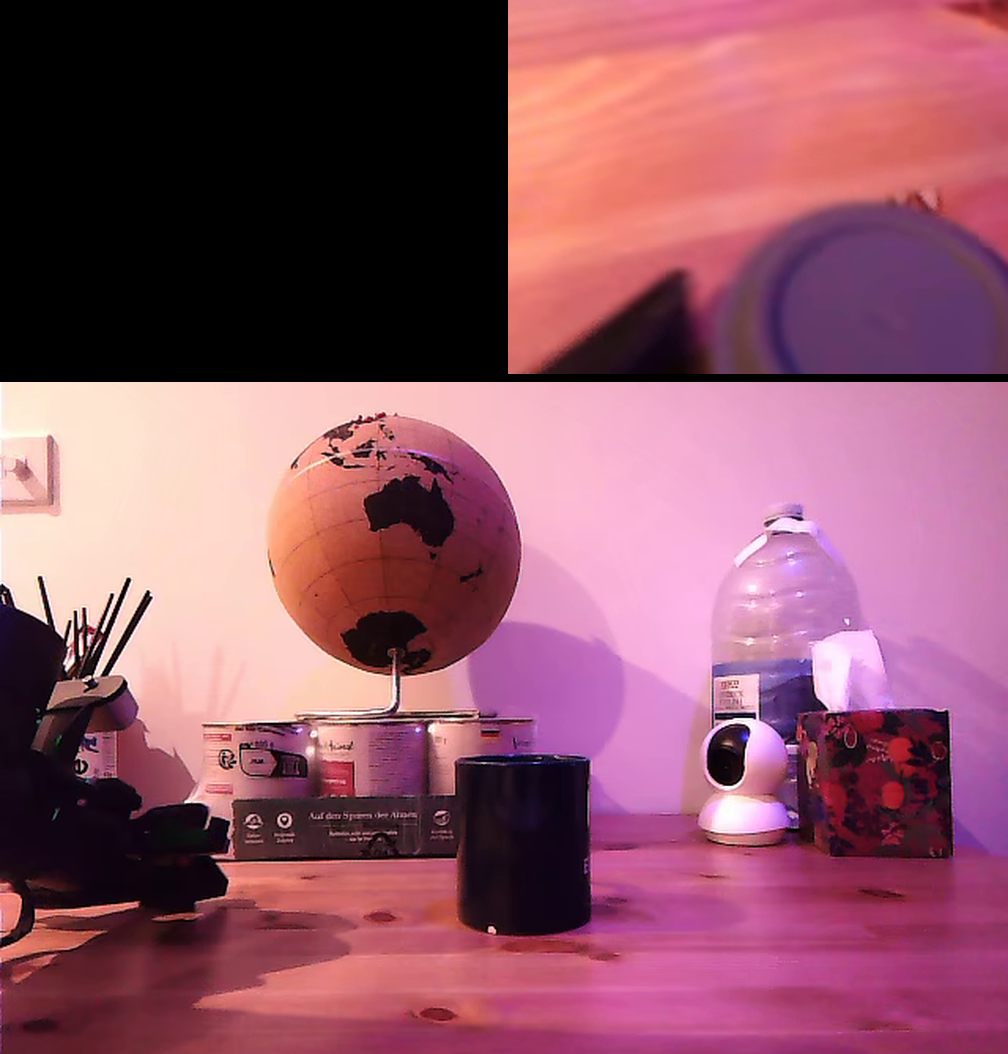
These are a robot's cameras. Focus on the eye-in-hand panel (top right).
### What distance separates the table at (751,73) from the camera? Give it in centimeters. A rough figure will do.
18 cm

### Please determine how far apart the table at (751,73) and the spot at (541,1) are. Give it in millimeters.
49 mm

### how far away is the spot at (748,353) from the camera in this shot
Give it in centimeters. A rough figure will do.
9 cm

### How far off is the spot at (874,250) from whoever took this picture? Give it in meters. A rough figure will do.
0.10 m

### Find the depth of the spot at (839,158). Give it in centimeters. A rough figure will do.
16 cm

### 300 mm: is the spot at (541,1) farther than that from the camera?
no

